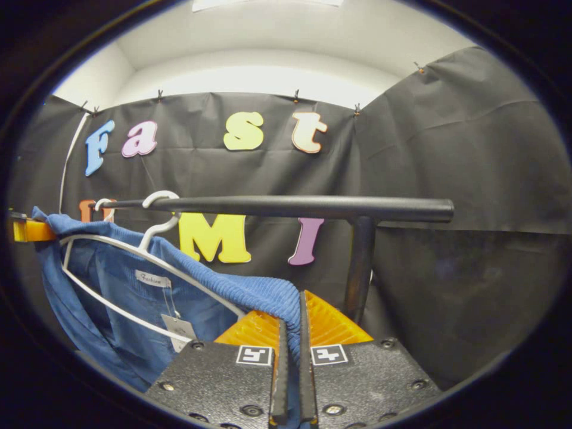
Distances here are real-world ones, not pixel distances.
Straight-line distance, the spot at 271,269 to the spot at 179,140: 85 cm.
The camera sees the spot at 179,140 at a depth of 76 cm.
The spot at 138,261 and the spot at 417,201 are 31 cm apart.
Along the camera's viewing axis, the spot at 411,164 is 60 cm out.
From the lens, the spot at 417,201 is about 13 cm away.
